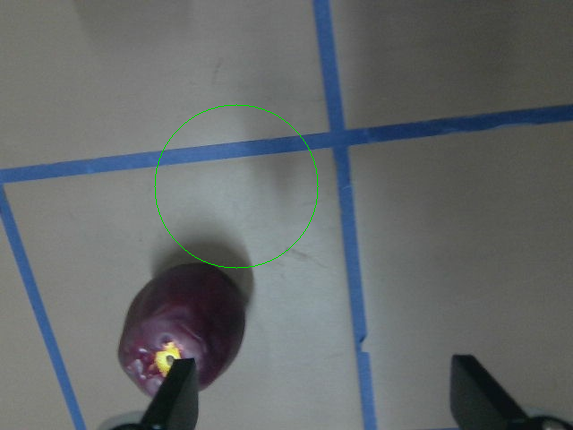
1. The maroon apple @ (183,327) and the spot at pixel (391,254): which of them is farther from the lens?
spot at pixel (391,254)
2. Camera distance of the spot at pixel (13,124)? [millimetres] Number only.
267
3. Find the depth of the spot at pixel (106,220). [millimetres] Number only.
284
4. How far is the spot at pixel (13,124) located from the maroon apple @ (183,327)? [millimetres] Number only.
173
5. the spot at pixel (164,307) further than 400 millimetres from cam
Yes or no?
No.
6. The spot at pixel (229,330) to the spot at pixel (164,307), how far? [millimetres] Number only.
42
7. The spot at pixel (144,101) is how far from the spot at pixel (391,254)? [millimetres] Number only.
187
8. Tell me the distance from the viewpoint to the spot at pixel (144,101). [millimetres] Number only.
258
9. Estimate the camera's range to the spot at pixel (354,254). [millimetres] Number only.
279
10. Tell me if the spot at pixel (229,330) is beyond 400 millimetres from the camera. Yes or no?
No.
